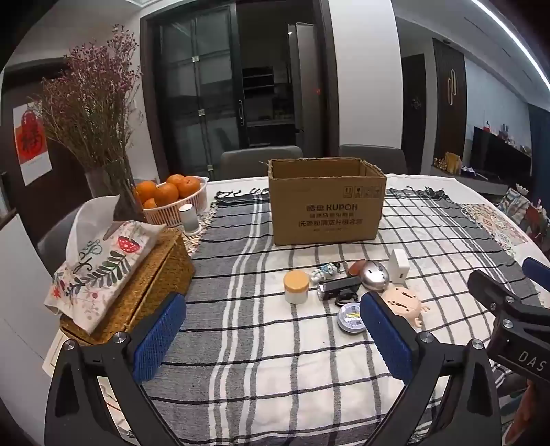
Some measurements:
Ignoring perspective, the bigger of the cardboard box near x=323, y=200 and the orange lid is the cardboard box.
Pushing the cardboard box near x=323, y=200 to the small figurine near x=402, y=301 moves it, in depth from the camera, closer
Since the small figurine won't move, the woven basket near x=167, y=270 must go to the right in the image to meet it.
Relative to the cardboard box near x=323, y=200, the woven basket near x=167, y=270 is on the left in the image.
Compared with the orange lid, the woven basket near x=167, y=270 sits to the left in the photo.
